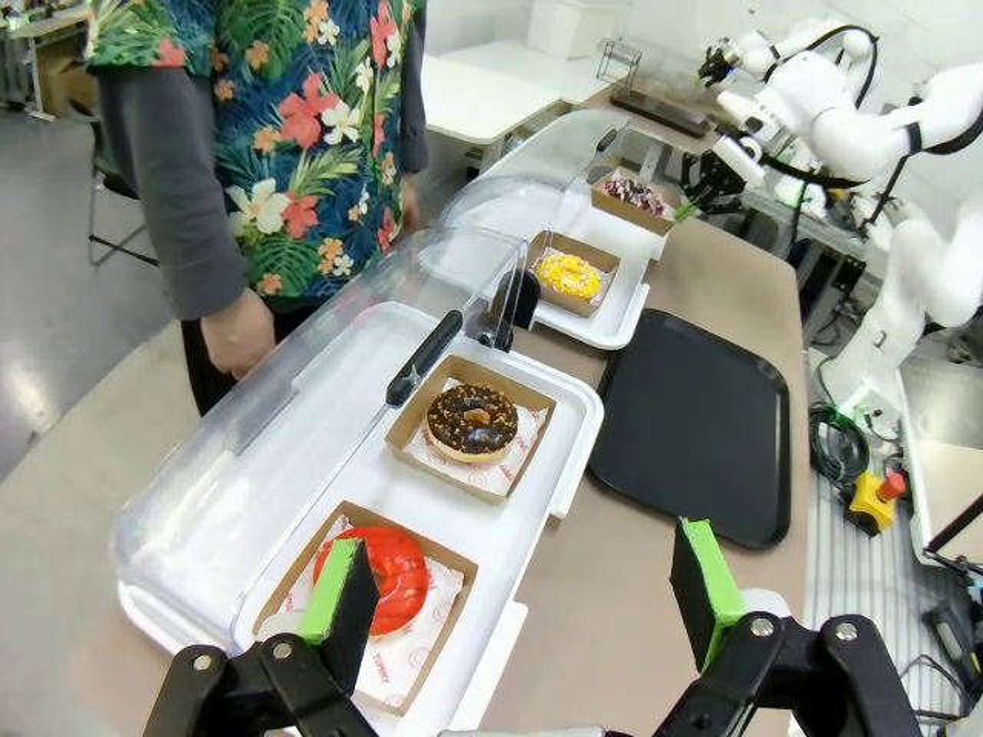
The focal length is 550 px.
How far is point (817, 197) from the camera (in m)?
1.658
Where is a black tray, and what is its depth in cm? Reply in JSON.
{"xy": [695, 433], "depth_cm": 65.4}
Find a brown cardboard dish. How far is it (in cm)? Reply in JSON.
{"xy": [407, 426], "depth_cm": 54.3}
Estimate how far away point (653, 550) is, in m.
0.531
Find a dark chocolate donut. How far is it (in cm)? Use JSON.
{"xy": [472, 418], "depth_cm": 56.1}
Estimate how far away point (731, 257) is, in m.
1.018
